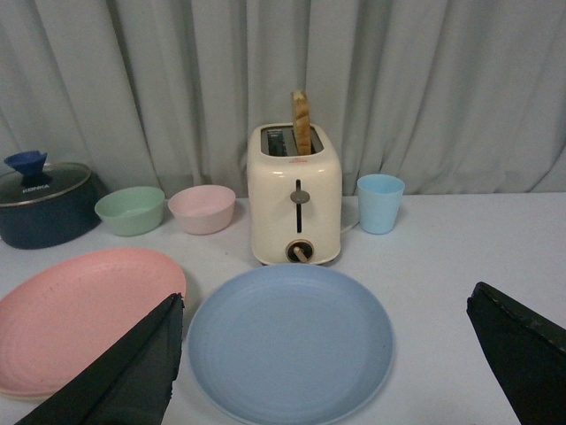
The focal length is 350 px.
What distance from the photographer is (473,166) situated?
686 mm

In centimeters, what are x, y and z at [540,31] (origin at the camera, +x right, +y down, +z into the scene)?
(40.4, -29.1, 54.8)

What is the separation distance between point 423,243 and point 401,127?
8.25 inches

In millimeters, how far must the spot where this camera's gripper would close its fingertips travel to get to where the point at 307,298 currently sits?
381

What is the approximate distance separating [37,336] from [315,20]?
0.570 meters

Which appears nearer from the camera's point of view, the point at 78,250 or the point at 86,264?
the point at 86,264

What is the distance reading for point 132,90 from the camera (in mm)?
619

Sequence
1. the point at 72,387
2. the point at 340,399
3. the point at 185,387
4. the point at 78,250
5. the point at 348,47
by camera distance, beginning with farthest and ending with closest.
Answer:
the point at 78,250
the point at 348,47
the point at 185,387
the point at 340,399
the point at 72,387

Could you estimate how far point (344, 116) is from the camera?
0.603 m

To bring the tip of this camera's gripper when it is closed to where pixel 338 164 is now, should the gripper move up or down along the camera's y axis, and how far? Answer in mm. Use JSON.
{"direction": "up", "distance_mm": 93}

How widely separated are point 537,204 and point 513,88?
0.239 m

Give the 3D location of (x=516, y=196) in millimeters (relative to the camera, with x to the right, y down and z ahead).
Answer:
(479, -43, 719)

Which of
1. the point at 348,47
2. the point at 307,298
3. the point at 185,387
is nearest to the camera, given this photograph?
the point at 185,387

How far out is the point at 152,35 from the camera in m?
0.562

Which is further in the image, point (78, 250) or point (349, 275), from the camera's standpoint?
point (78, 250)

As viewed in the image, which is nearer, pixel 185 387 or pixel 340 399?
pixel 340 399

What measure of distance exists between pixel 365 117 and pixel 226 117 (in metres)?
0.249

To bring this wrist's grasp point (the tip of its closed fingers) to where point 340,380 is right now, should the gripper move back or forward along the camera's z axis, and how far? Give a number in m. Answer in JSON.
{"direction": "forward", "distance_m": 0.265}

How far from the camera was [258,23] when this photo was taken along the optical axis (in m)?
0.532

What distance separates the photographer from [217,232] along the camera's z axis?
24.72 inches

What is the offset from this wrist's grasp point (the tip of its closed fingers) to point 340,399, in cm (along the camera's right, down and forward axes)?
(4.8, 15.7, 24.4)

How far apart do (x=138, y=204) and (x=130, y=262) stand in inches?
7.78

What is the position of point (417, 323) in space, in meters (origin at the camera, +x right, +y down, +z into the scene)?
(0.166, 0.132, 0.433)

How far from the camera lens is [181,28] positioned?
55.2cm

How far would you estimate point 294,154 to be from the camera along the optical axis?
500 mm

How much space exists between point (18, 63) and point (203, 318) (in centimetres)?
53.5

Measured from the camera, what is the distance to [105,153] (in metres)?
0.666
